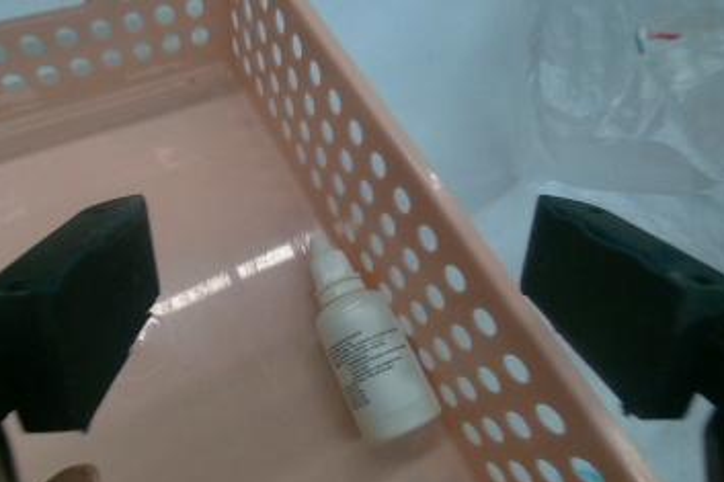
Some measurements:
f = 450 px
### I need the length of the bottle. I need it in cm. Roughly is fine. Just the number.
8

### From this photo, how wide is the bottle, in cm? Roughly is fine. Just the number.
3

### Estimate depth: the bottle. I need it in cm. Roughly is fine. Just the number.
16

